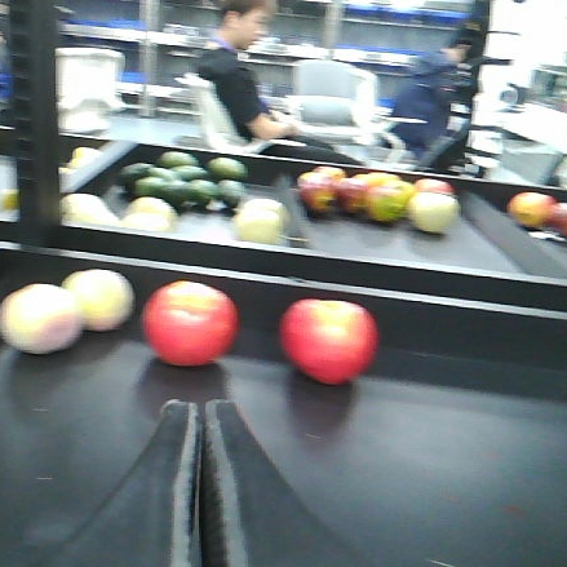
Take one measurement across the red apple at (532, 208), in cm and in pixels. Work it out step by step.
Physical span ≈ 8.0 cm
Opposite edges: (513, 199), (547, 216)
Span in the image = sqrt((547 - 513)^2 + (216 - 199)^2) = 38 px
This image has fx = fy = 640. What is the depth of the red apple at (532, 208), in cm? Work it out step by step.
Distance from the camera = focal length * physical span / span in the image = 640 * 8.0 / 38 = 134.7 cm
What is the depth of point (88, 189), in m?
1.23
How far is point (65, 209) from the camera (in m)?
1.02
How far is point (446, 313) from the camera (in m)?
0.80
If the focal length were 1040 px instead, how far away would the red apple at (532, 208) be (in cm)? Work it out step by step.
Distance from the camera = focal length * physical span / span in the image = 1040 * 8.0 / 38 = 218.9 cm
